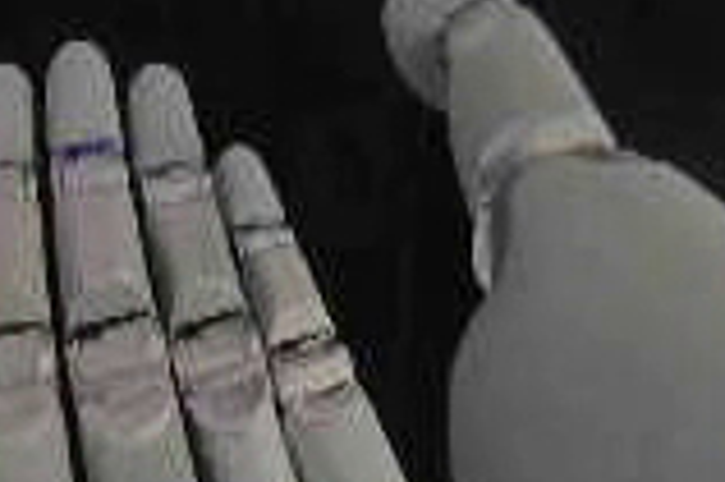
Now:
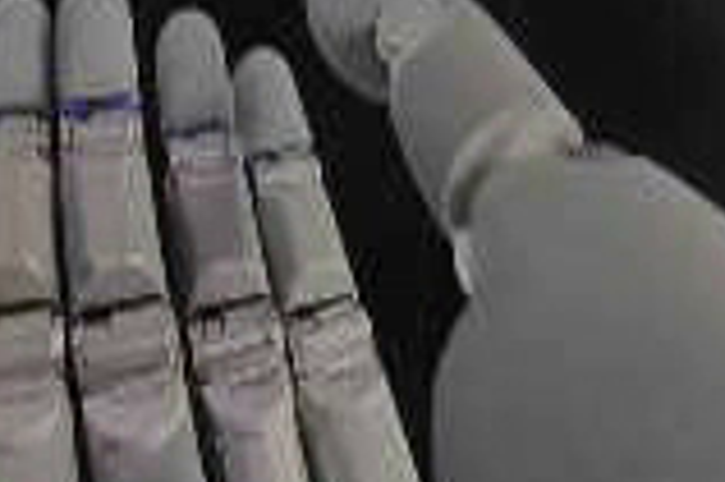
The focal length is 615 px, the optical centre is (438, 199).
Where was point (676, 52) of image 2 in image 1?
out of view
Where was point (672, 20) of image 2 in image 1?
out of view
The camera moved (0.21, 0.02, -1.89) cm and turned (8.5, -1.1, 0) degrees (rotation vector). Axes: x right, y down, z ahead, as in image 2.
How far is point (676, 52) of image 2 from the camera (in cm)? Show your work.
Same point in image 1: out of view, so can't triangulate
Depth ≈ 90.2 cm
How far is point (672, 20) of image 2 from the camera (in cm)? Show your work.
Same point in image 1: out of view, so can't triangulate
Depth ≈ 91.3 cm
